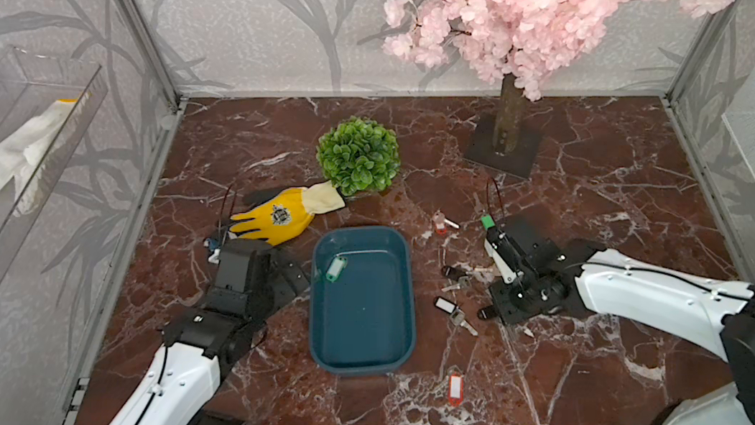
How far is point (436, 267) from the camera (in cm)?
95.8
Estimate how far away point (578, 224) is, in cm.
101.5
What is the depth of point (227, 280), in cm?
64.1
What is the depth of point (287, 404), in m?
0.811
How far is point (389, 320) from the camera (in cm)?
88.2
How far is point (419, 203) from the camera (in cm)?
104.3
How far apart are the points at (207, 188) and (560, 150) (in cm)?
74.0
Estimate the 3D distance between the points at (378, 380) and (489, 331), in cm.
20.1
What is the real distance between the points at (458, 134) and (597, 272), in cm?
59.5
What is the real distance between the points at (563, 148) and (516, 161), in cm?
11.4
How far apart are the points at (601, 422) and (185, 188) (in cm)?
85.4
